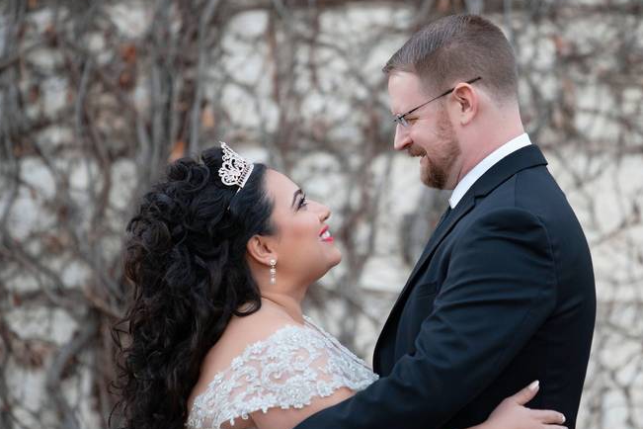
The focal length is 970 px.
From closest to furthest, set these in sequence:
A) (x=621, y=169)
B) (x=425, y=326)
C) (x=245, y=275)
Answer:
(x=425, y=326), (x=245, y=275), (x=621, y=169)

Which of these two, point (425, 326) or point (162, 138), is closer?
point (425, 326)

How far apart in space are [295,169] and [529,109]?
1.12 metres

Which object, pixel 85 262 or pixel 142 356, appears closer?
pixel 142 356

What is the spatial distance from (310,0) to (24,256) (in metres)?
1.80

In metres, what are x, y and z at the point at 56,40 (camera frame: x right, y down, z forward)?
(-1.25, -0.83, 4.71)

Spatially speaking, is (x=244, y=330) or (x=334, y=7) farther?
(x=334, y=7)

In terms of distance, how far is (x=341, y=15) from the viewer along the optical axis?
4.61 m

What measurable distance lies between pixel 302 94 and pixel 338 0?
0.48 m

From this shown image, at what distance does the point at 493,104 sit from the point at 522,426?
82 cm

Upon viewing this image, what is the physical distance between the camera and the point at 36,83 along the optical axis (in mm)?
4706

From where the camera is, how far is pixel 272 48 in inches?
182

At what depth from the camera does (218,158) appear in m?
2.63

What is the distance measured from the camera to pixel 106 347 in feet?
14.9

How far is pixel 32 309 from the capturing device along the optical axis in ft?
15.2

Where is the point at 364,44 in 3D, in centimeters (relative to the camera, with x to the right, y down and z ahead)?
(20, -79, 456)

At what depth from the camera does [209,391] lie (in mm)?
2422

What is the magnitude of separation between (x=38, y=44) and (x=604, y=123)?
2.69 m

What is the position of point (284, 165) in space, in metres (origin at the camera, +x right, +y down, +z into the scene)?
(-0.17, -0.23, 4.56)

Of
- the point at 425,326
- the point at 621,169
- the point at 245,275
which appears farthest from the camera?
the point at 621,169

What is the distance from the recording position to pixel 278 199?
2.59m

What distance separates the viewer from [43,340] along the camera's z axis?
15.1ft

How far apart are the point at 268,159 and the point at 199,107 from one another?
408 millimetres
